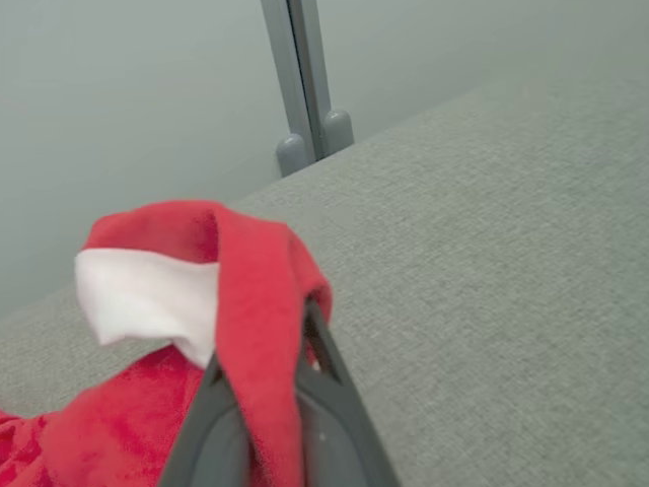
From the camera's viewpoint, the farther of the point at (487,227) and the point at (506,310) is the point at (487,227).
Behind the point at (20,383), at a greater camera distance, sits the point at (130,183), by 30.7 centimetres.
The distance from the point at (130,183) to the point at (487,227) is 41.5 centimetres.
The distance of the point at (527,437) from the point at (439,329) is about 5.3 centimetres.
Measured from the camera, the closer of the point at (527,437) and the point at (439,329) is the point at (527,437).
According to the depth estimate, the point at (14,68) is 42.8 centimetres from the camera.
